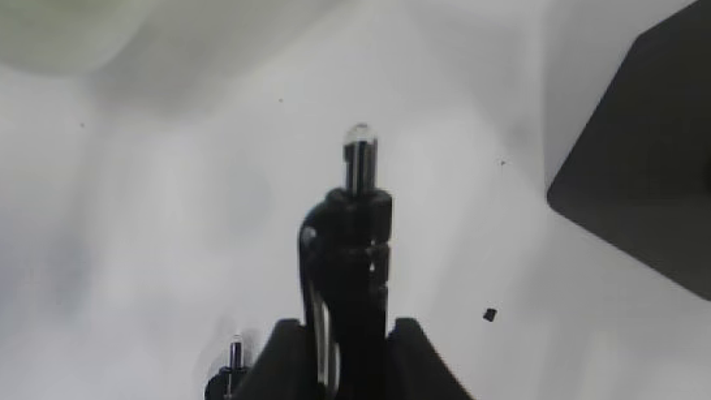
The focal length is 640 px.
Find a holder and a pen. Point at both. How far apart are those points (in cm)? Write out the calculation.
Holder: pixel (672, 164), depth ≈ 15.2 cm
Pen: pixel (353, 254), depth ≈ 10.0 cm
Gap in the image plane ≈ 7.7 cm
Depth gap = 15.2 − 10.0 = 5.2 cm
Straight-line distance = √(gap in the image plane² + depth gap²) = √(7.7² + 5.2²) = 9.3 cm
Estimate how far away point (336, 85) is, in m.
0.236
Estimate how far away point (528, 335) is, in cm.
23.6
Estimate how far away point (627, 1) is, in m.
0.236
